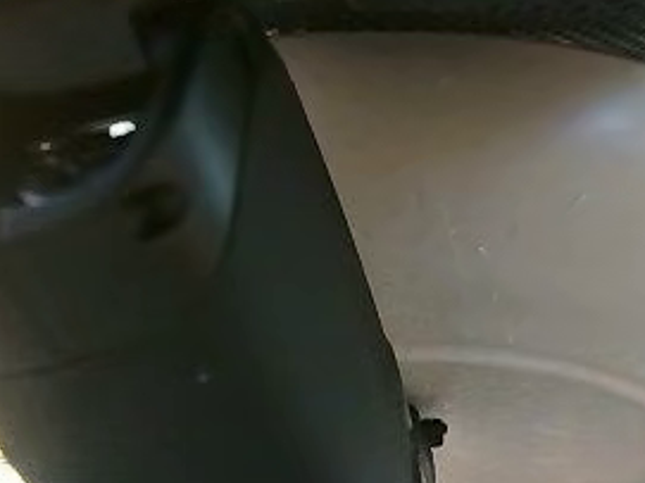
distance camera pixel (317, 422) 6.1 centimetres.
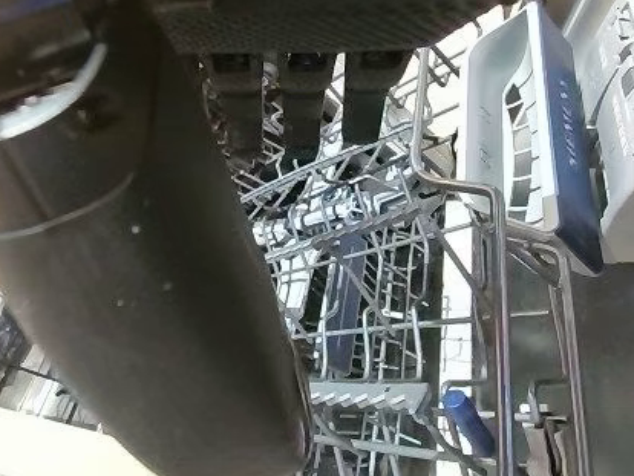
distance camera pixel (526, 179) 28.2 centimetres.
